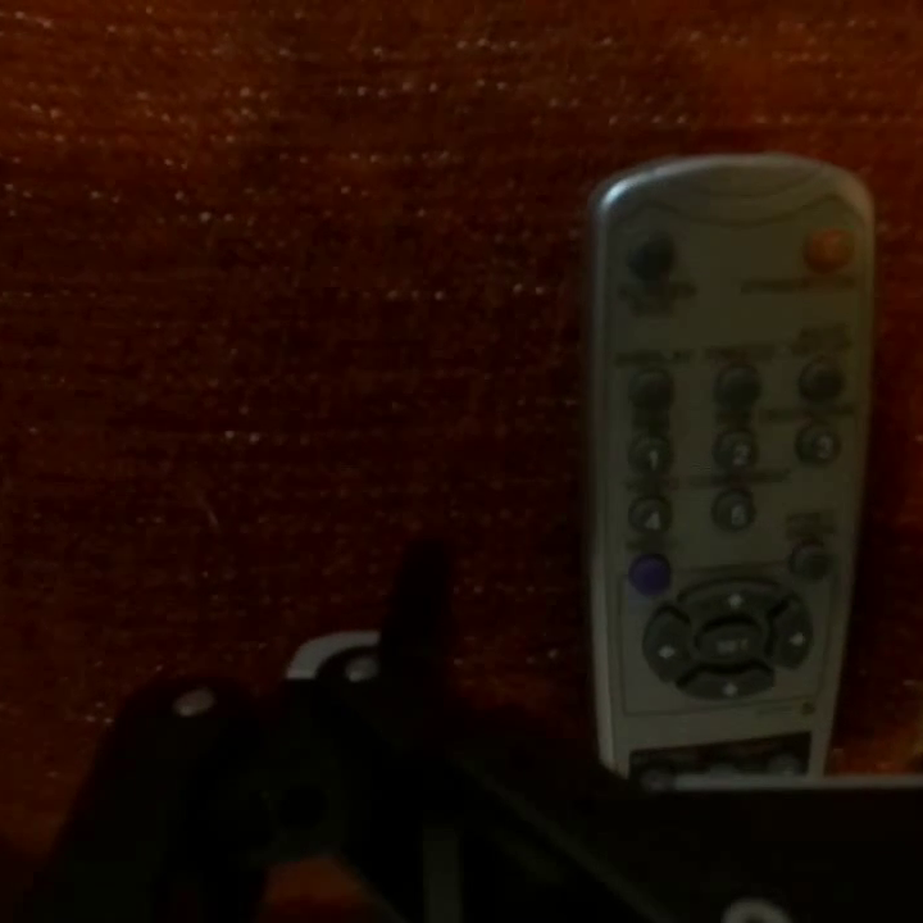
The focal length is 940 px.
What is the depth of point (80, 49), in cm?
18.3
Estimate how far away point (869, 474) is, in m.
0.160
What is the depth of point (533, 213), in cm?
16.6
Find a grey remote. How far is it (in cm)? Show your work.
Pixel: (733, 235)
Edges: (590, 471), (864, 471)
Size in pixels = 864 − 590 = 274 px
Physical size ≈ 4.6 cm
Depth = focal length × physical size ÷ size in pixels = 940 × 4.6 ÷ 274 = 15.8 cm
